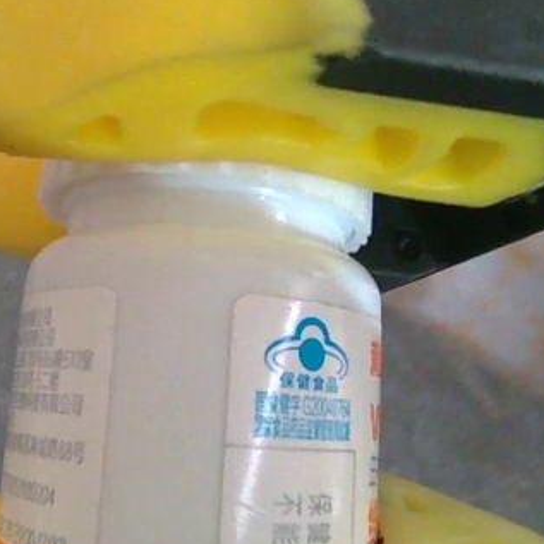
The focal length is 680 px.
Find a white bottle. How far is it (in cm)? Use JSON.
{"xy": [187, 522], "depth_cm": 6.0}
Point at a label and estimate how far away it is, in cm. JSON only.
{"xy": [297, 513], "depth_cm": 6.2}
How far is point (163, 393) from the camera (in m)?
0.062
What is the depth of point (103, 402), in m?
0.064
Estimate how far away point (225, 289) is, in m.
0.064
